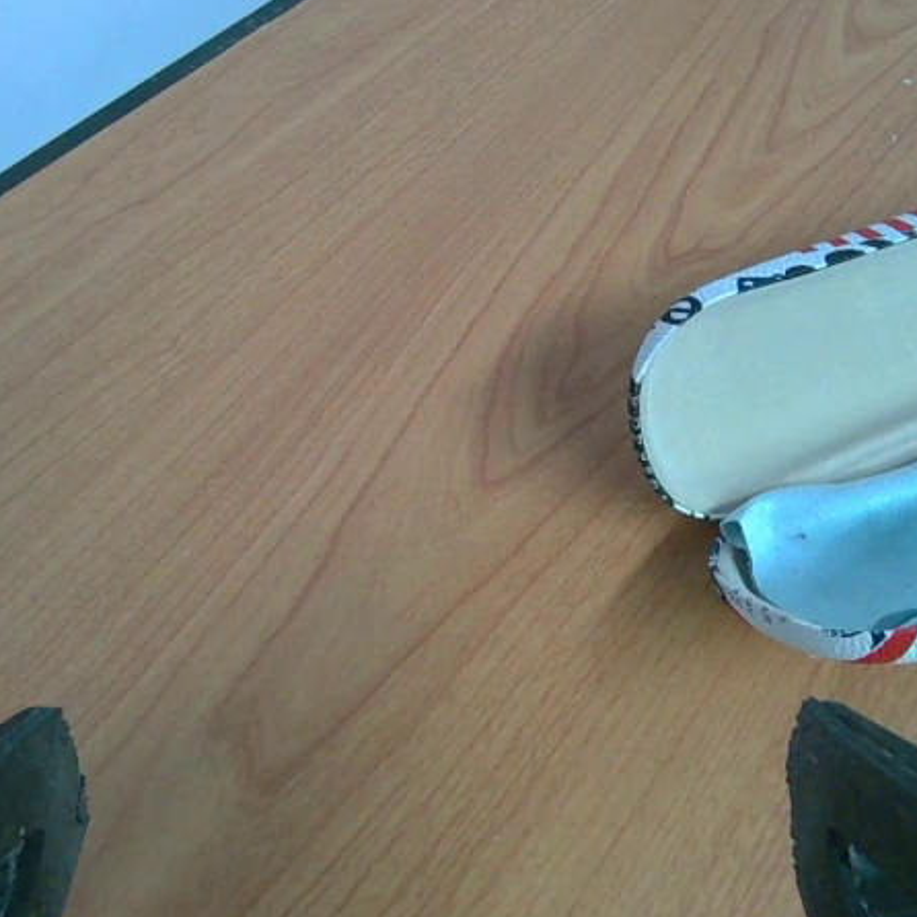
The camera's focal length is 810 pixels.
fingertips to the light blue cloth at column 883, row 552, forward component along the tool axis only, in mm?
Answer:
89 mm
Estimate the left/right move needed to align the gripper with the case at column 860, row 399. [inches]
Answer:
right by 4.4 in
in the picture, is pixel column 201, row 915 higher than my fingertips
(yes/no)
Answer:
no
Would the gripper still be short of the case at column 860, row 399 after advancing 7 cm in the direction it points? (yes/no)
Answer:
yes
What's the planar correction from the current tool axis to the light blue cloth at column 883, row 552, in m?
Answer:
right by 0.105 m, then down by 0.025 m
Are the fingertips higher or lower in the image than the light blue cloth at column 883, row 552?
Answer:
lower
